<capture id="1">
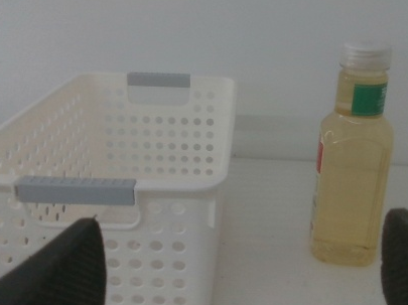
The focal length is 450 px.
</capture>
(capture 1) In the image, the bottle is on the right.
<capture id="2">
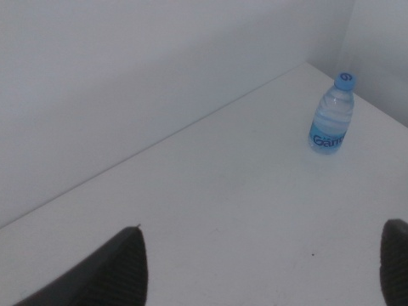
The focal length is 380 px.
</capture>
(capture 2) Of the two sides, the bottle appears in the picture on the right.
